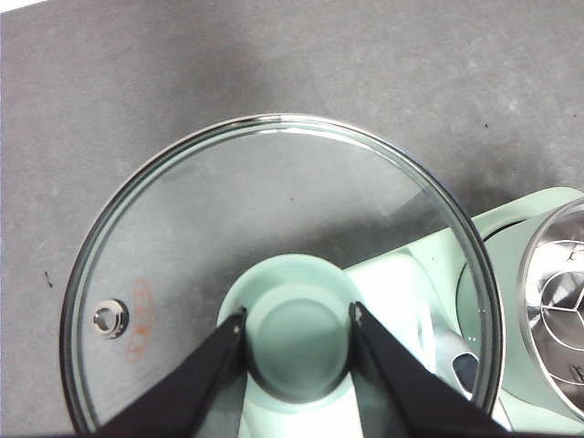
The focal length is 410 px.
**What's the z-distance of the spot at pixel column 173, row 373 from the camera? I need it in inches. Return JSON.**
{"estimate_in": 3.3}

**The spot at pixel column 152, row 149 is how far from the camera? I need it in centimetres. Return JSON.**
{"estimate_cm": 40.7}

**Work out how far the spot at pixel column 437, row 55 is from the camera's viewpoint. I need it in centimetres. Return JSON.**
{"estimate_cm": 45.4}

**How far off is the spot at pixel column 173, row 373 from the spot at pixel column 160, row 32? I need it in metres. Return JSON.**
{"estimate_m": 0.431}

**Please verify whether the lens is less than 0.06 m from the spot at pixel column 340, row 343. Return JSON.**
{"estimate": false}

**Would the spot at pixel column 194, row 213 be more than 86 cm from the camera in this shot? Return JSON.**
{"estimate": false}

